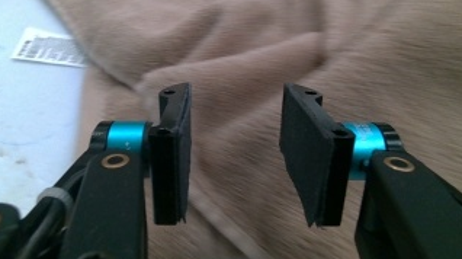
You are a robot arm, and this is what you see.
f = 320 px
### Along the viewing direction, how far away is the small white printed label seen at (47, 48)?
About 0.233 metres

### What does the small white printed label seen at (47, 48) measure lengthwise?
About 0.045 metres

